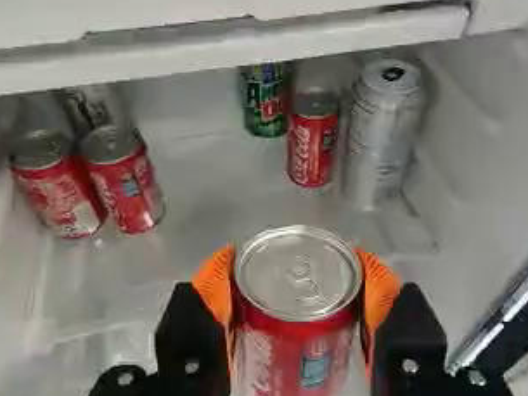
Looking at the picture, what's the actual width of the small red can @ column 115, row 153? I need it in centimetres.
5.2
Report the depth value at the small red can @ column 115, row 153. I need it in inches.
14.5
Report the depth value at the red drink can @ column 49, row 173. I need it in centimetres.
35.9
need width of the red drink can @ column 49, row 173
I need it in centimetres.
5.5
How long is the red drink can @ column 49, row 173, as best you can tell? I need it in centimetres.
11.1
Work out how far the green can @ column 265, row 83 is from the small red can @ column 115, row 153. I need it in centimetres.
19.1
